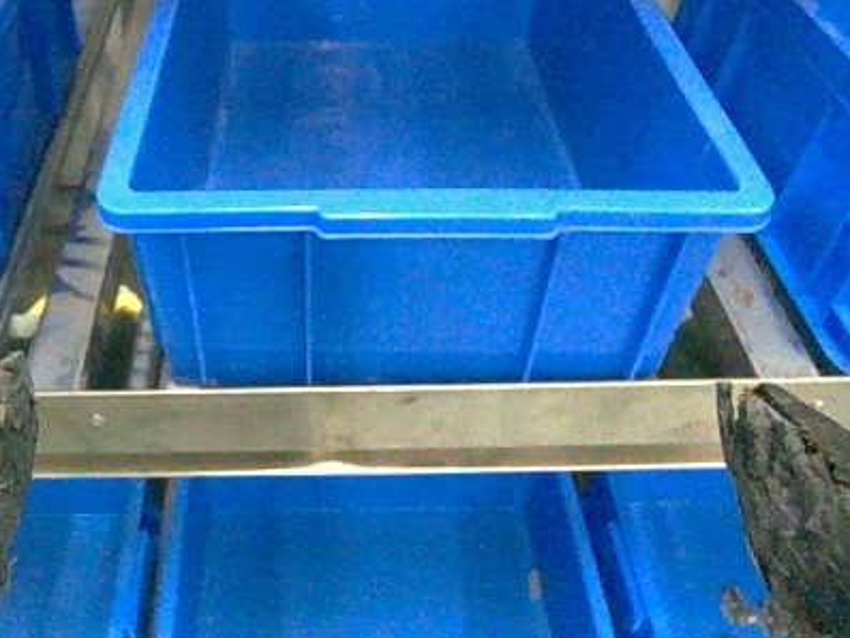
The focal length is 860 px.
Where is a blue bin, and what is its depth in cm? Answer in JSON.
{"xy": [425, 146], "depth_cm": 73.9}
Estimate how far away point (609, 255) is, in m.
0.443
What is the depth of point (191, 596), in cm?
79.1
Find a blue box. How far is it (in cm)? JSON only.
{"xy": [838, 131], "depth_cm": 54.9}
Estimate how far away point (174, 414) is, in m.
0.481
